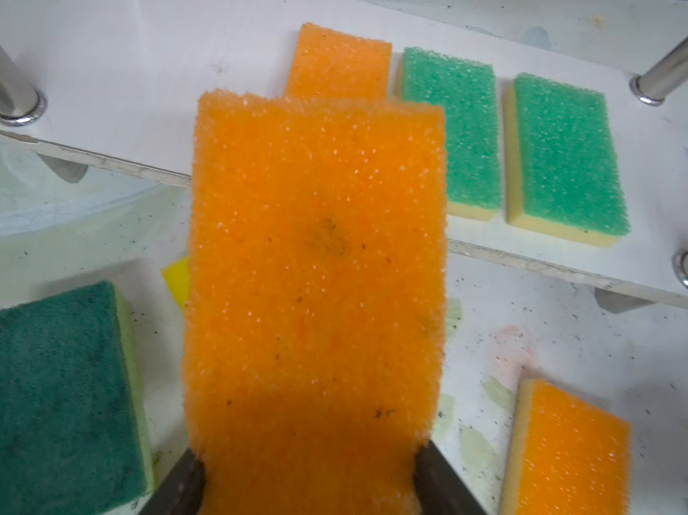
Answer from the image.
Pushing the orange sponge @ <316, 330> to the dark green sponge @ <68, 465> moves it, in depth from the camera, farther
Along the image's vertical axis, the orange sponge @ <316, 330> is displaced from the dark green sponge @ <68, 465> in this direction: up.
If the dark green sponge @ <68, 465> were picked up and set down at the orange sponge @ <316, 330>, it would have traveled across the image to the right.
